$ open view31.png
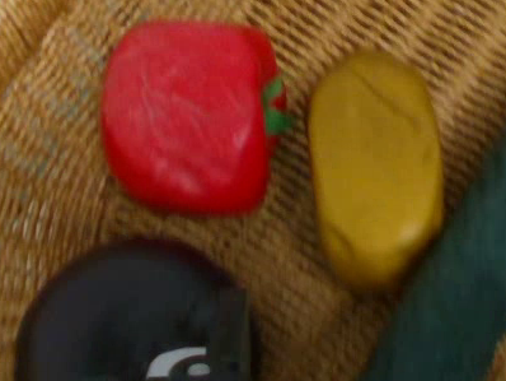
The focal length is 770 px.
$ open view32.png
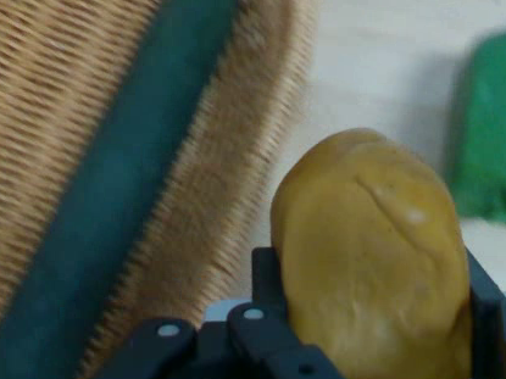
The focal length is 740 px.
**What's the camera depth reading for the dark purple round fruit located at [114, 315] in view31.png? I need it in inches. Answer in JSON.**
{"estimate_in": 9.9}

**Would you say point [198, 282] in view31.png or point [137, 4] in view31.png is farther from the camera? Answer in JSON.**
{"estimate": "point [137, 4] in view31.png"}

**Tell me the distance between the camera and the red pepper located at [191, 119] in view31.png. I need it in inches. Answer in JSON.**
{"estimate_in": 10.7}

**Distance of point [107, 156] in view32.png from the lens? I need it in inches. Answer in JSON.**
{"estimate_in": 12.2}

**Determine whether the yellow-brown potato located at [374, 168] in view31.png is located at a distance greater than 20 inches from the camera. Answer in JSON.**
{"estimate": false}

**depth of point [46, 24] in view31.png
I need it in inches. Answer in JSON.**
{"estimate_in": 12.0}

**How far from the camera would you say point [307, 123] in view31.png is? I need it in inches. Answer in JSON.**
{"estimate_in": 11.2}

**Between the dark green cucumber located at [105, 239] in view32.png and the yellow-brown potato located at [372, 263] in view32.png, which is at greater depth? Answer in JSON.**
{"estimate": "dark green cucumber"}

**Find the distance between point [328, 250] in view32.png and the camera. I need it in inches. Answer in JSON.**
{"estimate_in": 6.4}

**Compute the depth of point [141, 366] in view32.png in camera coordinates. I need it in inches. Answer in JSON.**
{"estimate_in": 5.1}

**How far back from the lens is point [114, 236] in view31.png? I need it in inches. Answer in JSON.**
{"estimate_in": 12.8}

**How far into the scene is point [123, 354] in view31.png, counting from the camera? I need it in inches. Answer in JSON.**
{"estimate_in": 9.7}

